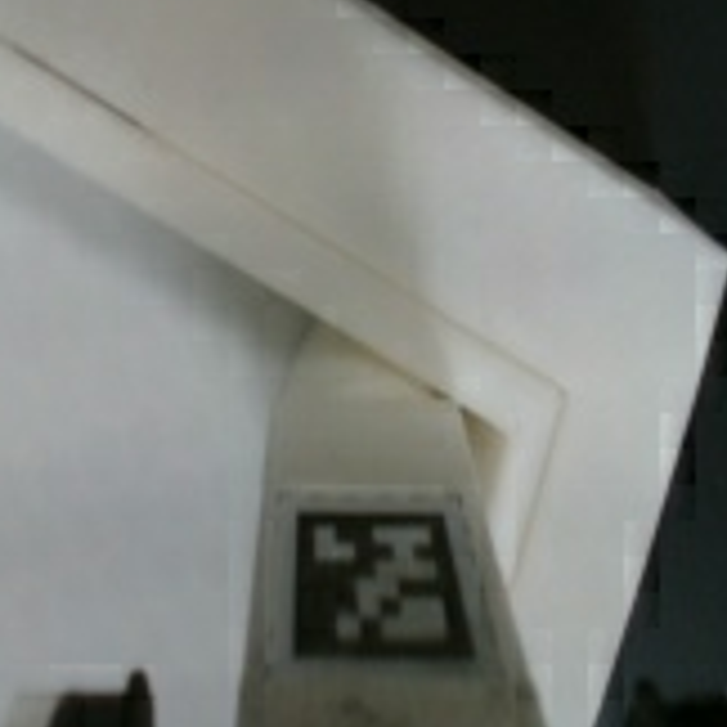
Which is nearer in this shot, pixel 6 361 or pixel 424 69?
pixel 424 69

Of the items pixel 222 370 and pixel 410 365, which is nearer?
pixel 410 365

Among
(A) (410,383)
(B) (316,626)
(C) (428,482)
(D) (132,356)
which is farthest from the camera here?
(D) (132,356)

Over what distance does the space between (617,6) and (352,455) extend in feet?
0.253

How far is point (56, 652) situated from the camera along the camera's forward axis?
152 mm

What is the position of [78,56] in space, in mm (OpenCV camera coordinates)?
(-43, -26, 106)

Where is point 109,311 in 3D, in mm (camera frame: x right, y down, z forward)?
(-50, -6, 139)

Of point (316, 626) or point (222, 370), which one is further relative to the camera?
point (222, 370)

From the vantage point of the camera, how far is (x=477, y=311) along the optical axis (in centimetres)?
11.6

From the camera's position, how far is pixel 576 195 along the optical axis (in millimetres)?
114

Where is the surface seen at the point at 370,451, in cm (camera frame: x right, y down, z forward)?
(0.1, 0.7, 9.8)

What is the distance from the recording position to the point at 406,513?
0.095 m

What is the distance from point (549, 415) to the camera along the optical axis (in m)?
0.120

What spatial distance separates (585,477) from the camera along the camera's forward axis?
12.3 centimetres

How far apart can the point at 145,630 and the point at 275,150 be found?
0.075 m

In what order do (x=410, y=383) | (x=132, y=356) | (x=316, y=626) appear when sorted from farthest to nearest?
(x=132, y=356), (x=410, y=383), (x=316, y=626)

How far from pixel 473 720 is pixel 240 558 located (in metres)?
0.095

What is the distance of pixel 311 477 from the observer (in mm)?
88

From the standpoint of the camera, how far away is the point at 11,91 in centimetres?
10.6

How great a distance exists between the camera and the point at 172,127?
0.356 feet

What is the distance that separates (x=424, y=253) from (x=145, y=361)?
0.061 metres

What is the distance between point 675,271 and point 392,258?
46mm
